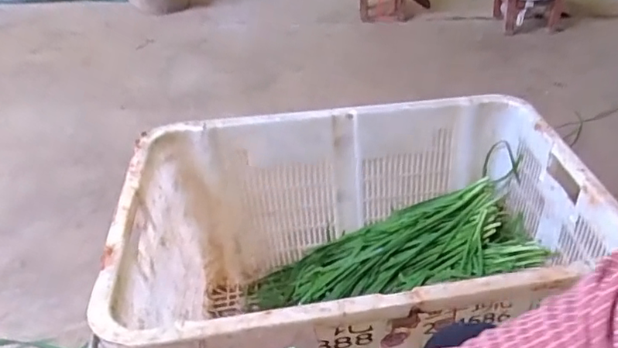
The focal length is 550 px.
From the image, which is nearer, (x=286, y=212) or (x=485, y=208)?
(x=485, y=208)

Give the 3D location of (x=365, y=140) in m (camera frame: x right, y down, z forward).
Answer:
(0.106, -0.060, 1.007)

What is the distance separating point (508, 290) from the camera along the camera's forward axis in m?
0.60

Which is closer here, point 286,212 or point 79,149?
point 286,212

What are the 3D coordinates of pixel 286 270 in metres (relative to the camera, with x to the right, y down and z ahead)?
(-0.045, 0.202, 1.140)

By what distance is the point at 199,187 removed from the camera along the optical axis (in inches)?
40.79

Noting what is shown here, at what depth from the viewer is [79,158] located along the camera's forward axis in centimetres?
161.0

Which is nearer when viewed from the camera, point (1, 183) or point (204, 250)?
point (204, 250)

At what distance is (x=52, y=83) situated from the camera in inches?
79.40

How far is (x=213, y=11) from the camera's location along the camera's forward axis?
2.32m

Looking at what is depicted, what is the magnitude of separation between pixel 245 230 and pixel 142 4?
1757mm

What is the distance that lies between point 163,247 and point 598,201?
66.2cm

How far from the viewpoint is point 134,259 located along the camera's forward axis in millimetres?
772

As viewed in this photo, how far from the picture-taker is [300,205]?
107.7 cm

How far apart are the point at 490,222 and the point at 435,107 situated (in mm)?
232

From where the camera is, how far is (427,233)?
3.235 ft

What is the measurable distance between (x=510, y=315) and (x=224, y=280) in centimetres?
64.0

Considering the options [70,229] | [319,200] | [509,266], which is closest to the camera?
[509,266]

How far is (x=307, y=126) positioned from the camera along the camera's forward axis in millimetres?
975

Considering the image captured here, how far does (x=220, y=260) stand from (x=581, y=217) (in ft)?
2.26

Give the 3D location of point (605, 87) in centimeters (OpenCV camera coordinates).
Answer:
(91.4, -26.9, 160.1)

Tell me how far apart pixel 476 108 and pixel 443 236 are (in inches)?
9.55

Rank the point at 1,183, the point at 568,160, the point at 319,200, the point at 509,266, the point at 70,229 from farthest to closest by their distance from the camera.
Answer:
the point at 1,183 > the point at 70,229 > the point at 319,200 > the point at 509,266 > the point at 568,160
